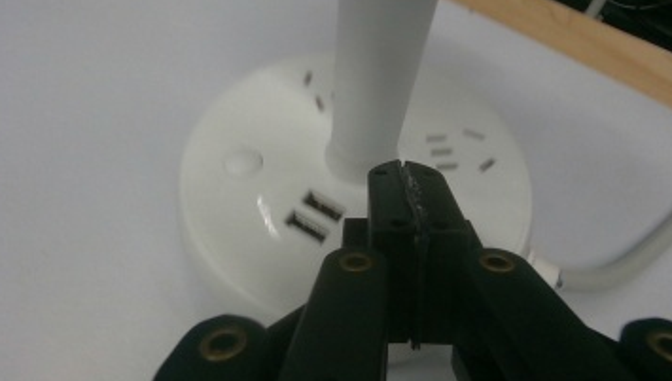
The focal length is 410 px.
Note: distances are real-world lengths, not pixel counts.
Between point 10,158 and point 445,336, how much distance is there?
0.175 m

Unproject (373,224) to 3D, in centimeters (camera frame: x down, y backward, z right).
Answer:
(0.7, -8.0, 0.8)

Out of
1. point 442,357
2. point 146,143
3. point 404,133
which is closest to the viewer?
point 442,357

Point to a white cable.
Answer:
(665, 234)

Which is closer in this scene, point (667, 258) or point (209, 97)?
point (667, 258)

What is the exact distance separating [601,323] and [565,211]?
0.046 meters

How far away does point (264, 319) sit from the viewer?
0.107 meters

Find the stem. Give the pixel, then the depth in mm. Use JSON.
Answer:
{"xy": [377, 54], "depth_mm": 93}

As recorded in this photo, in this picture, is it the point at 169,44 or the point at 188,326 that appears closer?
the point at 188,326

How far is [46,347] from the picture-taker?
0.126 metres

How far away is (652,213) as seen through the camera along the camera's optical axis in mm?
166

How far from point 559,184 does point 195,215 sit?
14.6cm

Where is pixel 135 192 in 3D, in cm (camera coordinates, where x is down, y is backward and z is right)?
(0.1, -15.9, -7.5)

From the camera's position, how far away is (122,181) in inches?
6.36

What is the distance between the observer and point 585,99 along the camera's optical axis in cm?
20.6

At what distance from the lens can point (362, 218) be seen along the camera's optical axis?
10.3 cm

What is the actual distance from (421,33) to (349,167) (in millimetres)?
48

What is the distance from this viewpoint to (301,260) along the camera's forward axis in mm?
114

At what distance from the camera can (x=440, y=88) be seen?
15.9 cm
